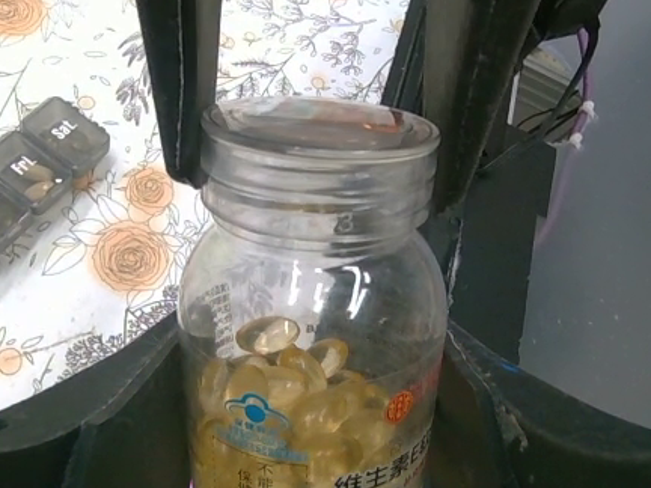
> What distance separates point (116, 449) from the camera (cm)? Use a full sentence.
Point (116, 449) has a depth from the camera of 8.1 cm.
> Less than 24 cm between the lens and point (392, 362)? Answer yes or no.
yes
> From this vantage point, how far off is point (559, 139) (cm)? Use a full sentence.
Point (559, 139) has a depth from the camera of 45.4 cm.
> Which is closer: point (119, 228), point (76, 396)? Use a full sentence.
Of point (119, 228) and point (76, 396), the shallower in depth is point (76, 396).
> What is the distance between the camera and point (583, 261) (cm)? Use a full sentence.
Seen from the camera, point (583, 261) lies at a depth of 42.0 cm.
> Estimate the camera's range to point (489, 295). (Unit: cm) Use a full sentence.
The camera's distance to point (489, 295) comes out to 38.0 cm.
